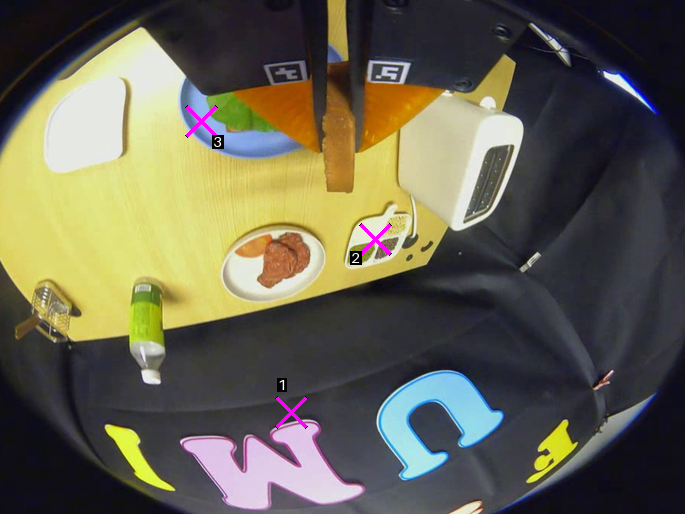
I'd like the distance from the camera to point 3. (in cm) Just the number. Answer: 21.6
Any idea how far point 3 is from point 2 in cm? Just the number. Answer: 43.1
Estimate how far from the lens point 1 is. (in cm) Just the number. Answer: 44.6
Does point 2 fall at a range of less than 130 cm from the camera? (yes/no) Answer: yes
